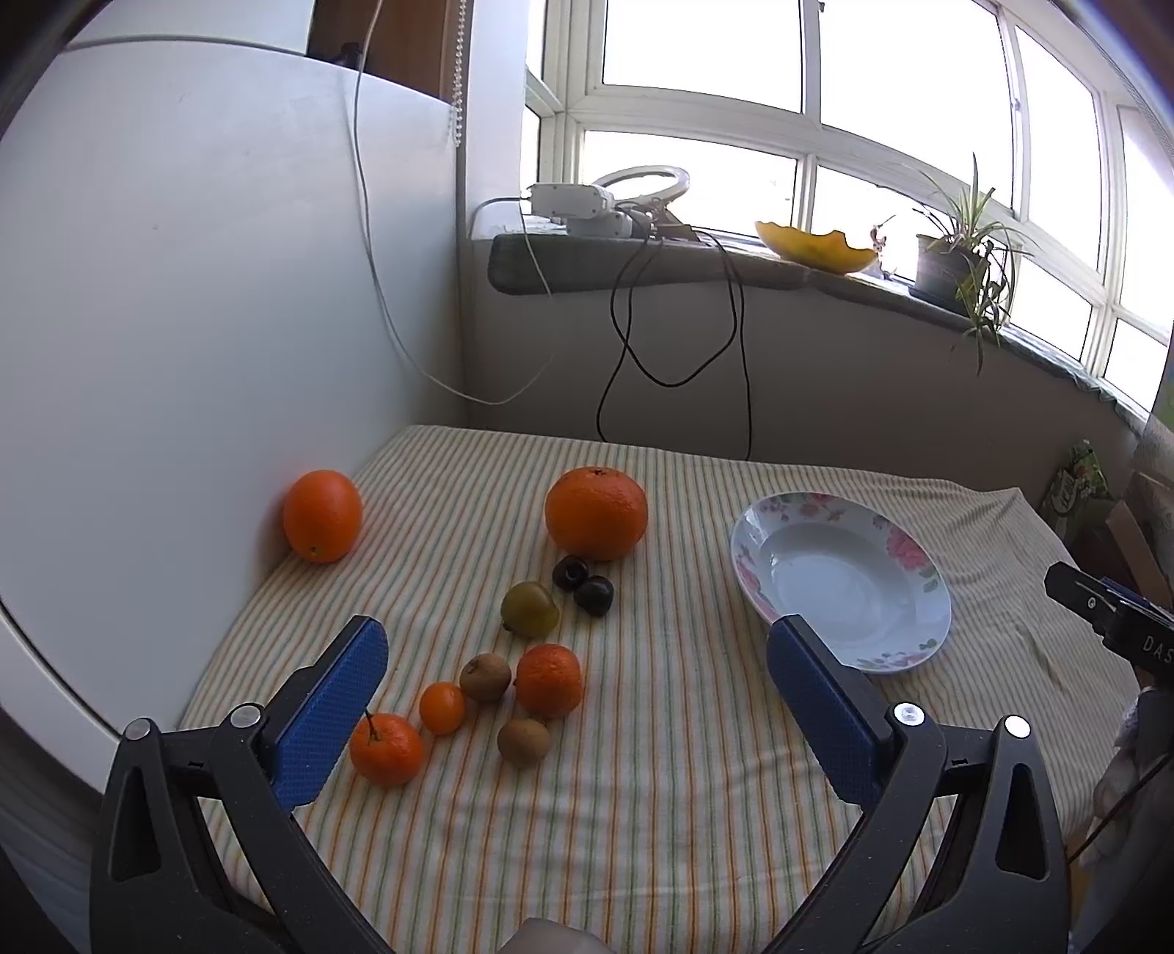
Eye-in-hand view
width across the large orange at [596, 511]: 7.0 cm
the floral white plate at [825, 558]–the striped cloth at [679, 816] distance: 22.6 cm
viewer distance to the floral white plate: 30.8 cm
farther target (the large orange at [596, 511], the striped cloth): the large orange
